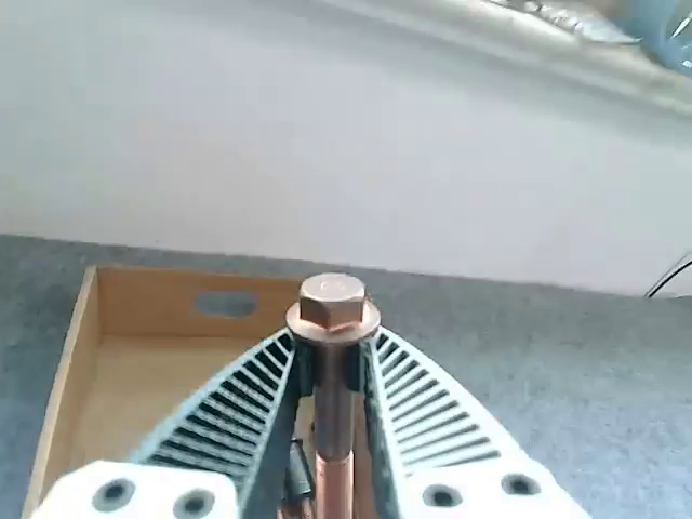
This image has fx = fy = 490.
What's the z-distance of the copper-coloured bolt located at (332, 324) from the camera? Round it. Write numbers in words.
eleven centimetres
The point at (236, 473) or the point at (593, 501): which one is nearer the camera?
the point at (236, 473)
Estimate how far from the lens the point at (290, 364) is. Round it. Write numbers in words.
eleven centimetres
Estimate how far from the lens the point at (279, 40) is. Round it. Write numbers in words.
thirty-five centimetres
Estimate depth: the point at (273, 143). Round it. Write numbers in words.
forty-one centimetres
